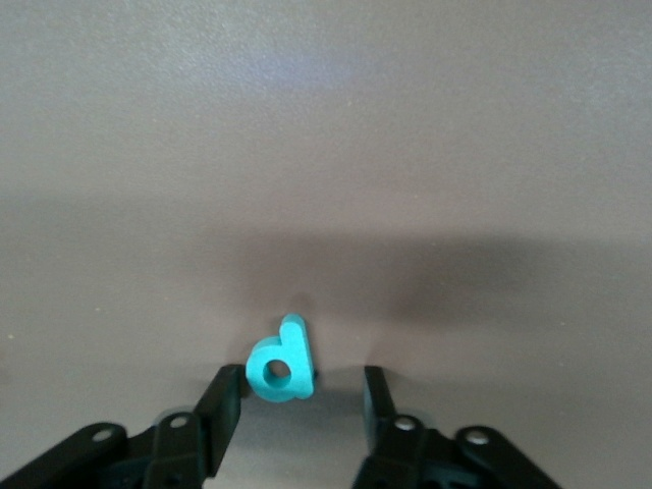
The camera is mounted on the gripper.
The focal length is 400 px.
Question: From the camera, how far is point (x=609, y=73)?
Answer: 12.6 cm.

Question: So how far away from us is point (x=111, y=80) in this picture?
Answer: 13.4 cm.

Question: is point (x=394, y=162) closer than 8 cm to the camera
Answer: No.

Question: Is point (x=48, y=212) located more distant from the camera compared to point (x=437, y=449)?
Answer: Yes.

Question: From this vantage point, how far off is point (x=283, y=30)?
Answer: 12.8 cm.

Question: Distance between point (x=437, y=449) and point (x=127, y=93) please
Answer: 15.1 cm.

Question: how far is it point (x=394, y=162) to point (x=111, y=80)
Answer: 10.1 cm.

